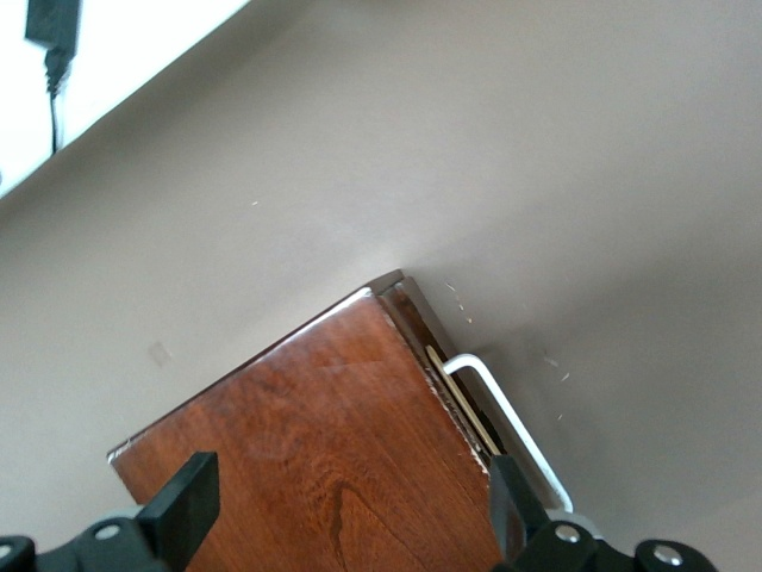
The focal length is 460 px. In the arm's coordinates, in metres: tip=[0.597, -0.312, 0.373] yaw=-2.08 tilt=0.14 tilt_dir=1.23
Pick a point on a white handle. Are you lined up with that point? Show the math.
White handle: at (464, 360)
Where the gripper would land: (401, 352)
Gap right in the image ≈ 0.046 m
Gap up in the image ≈ -0.019 m
Image right, in the arm's axes = (cos(yaw), sin(yaw)) = (cos(-2.08), sin(-2.08)) = (-0.487, -0.873)
Image up, in the arm's axes = (-sin(yaw), cos(yaw)) = (0.873, -0.487)
Move = gap right × image right + gap up × image up = 0.046 × (-0.487, -0.873) + (-0.019) × (0.873, -0.487) = (-0.039, -0.031) m
Goal = tip + move = (0.597, -0.312) + (-0.039, -0.031) = (0.558, -0.343) m
Distance to move = √((-0.039)² + (-0.031)²) = 0.050 m
Lined up (within 0.02 m)? 0.050 ≥ 0.02, so no
